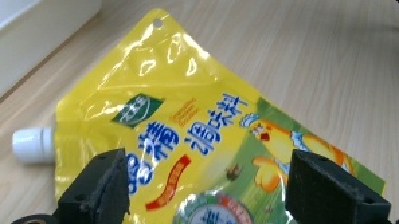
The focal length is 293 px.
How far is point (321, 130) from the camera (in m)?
0.230
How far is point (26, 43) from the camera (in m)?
0.178
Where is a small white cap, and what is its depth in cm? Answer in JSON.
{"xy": [34, 144], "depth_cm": 16.1}
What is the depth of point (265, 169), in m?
0.168
